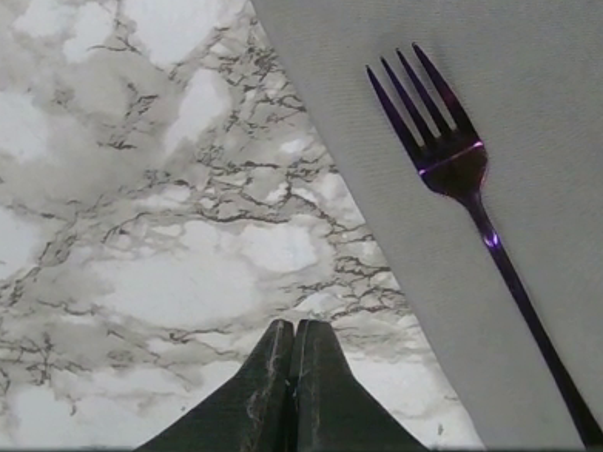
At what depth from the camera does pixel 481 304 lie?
257 millimetres

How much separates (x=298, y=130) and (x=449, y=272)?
0.259 feet

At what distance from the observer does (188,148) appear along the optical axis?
10.56 inches

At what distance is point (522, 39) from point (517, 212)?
0.197 ft

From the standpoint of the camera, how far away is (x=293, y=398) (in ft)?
0.32

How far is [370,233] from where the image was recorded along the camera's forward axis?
0.26 metres

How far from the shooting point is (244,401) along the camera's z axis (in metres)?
0.10

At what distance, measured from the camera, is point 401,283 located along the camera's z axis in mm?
267

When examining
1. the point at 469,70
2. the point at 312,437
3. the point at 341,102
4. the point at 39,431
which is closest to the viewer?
the point at 312,437

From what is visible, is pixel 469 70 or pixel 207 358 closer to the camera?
pixel 469 70

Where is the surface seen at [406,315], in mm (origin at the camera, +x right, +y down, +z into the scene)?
(44, 37, 275)

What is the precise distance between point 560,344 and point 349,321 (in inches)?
3.39

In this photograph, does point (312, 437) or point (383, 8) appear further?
point (383, 8)

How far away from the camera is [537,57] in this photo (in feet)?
0.69

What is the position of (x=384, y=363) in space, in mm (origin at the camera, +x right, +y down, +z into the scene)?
(37, 60, 289)

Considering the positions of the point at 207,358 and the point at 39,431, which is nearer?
the point at 207,358

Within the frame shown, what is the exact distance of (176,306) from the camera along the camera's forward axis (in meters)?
0.31

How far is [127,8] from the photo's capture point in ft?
0.82

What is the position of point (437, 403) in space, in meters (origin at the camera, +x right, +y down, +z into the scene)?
(0.061, 0.079, 0.291)

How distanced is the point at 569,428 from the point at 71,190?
0.23 meters

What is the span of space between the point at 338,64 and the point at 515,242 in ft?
0.30

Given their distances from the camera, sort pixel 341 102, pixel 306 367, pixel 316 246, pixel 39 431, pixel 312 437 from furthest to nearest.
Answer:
pixel 39 431 > pixel 316 246 > pixel 341 102 > pixel 306 367 > pixel 312 437

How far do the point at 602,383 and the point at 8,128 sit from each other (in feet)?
0.87
